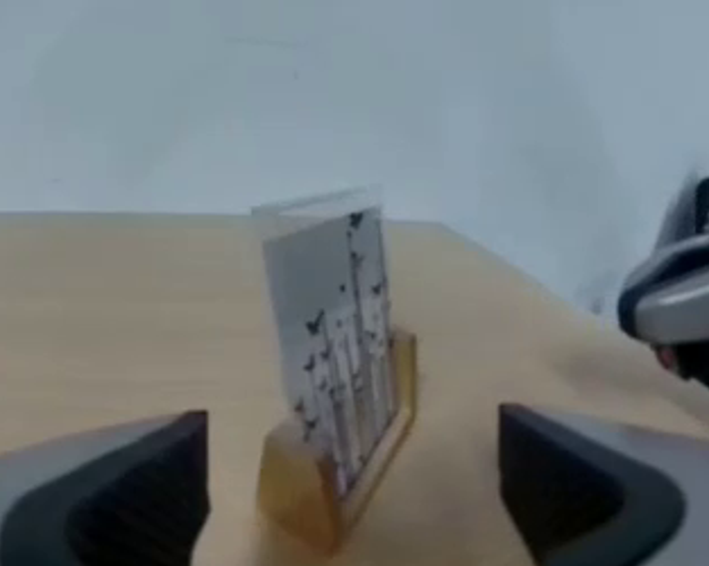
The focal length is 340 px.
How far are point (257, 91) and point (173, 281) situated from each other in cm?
38.7

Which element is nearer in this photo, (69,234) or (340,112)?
(69,234)

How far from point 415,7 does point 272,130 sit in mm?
373

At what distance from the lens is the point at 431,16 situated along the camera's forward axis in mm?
554

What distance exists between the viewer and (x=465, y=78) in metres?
0.63

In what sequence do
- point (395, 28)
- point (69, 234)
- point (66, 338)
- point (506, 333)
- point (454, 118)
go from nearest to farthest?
point (66, 338), point (506, 333), point (69, 234), point (395, 28), point (454, 118)

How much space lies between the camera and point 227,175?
58.1cm

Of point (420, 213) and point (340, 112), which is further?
point (420, 213)

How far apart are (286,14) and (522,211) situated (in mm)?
698

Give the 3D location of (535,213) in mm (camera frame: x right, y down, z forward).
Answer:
(477, -175, 831)

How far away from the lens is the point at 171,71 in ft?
1.55

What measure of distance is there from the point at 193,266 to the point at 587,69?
3.348 feet

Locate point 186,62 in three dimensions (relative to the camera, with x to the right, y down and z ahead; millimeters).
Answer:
(-286, -374, 475)

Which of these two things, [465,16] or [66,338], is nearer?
[66,338]

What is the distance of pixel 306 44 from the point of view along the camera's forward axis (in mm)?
520

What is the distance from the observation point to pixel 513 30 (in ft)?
1.99

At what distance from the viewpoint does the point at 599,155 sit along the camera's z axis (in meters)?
0.82

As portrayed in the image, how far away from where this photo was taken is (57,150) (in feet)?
1.52

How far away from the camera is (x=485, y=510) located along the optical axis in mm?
171

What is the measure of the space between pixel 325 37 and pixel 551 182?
2.171ft

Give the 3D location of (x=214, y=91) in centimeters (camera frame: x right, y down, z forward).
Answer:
(-24.4, -33.1, 51.1)

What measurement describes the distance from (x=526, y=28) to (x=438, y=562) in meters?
0.92

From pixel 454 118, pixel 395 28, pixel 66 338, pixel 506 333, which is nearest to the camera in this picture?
pixel 66 338
